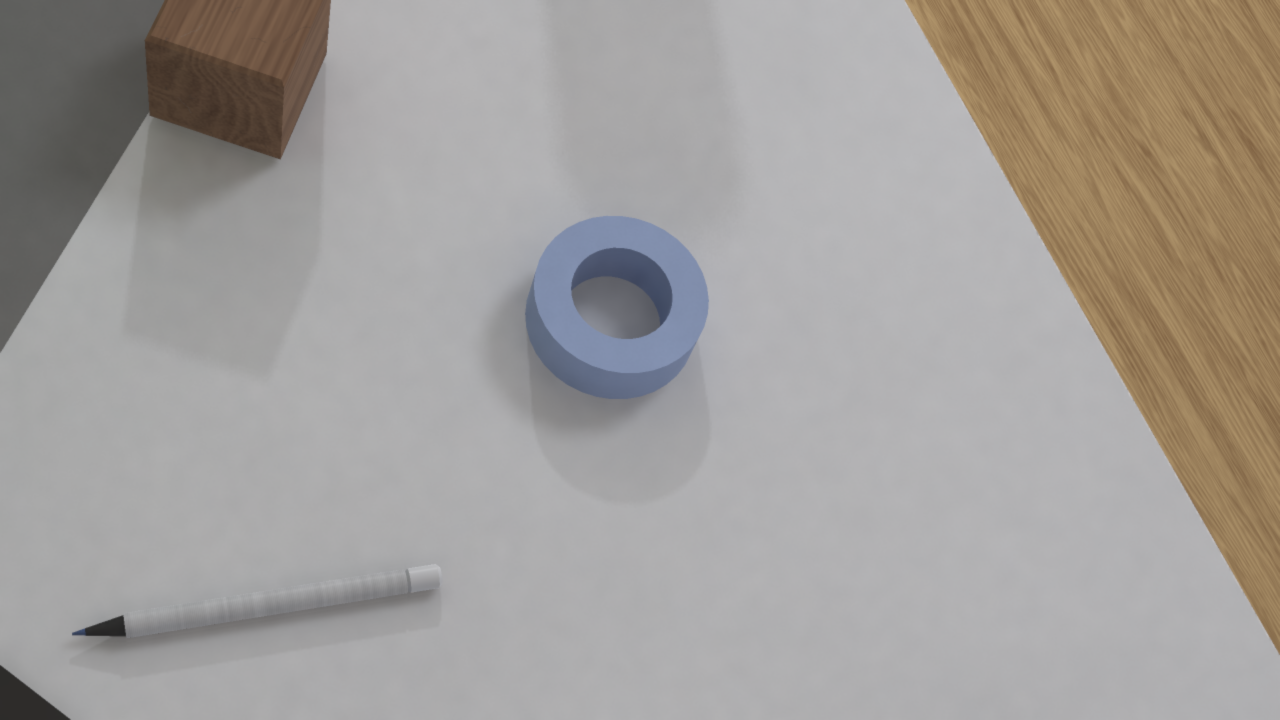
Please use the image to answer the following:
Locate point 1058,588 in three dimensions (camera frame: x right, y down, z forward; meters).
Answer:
(0.131, 0.071, 0.582)

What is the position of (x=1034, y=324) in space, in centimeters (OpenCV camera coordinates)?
(13.2, -1.2, 62.3)

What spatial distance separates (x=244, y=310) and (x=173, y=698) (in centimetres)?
12.2

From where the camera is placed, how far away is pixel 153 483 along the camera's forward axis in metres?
0.539

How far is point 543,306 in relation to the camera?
0.568 metres

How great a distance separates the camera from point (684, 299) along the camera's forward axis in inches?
22.77

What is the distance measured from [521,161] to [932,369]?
0.151 m

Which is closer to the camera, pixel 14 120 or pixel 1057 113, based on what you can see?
pixel 14 120

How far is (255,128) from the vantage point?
0.580m

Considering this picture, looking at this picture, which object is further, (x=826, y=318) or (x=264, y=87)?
(x=826, y=318)

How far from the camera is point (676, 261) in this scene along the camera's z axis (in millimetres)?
584

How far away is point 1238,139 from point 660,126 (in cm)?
112.6

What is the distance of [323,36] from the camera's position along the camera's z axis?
1.953 feet

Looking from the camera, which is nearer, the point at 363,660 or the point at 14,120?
the point at 363,660

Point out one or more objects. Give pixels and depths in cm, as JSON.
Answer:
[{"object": "block", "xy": [236, 67], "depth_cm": 55.5}]

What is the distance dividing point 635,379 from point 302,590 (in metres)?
0.119

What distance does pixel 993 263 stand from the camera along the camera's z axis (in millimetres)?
631

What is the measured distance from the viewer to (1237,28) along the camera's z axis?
167.9 cm
